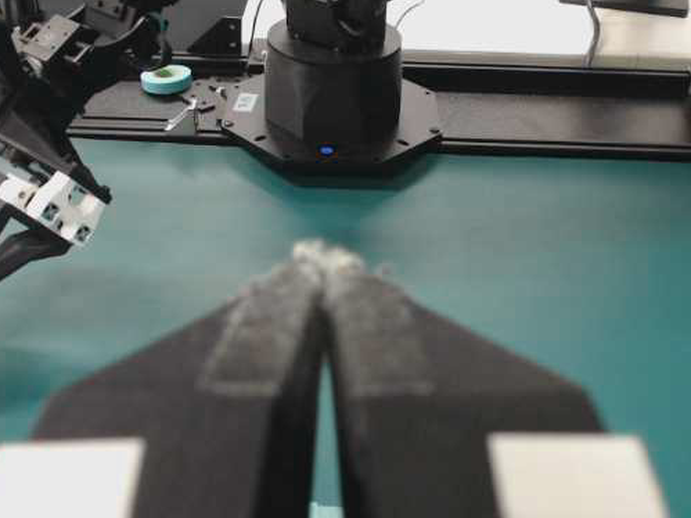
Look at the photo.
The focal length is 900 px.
(1) For this image, is the camera closer to point (663, 119) or not, when compared with point (470, 208)?
Solution: no
(2) Point (122, 416) and point (470, 208): distance (inches)? Reply in plain English.
Solution: About 24 in apart.
(3) How far is point (122, 416) from where the picture was taken (inches)? Reply in plain English.
Solution: The camera is 3 in from point (122, 416).
(4) Which object, point (14, 78) or point (677, 177), has more distance to the camera? Reply in plain English.
Solution: My answer is point (677, 177).
(5) Work out how far point (118, 182) is from the camera's viewpoint. (Unit: inches) Reply in plain English.
Solution: That's 27 in.
(6) Please report the distance between the lens and point (611, 227). (Unit: inches) Reply in plain English.
Solution: That's 26 in.
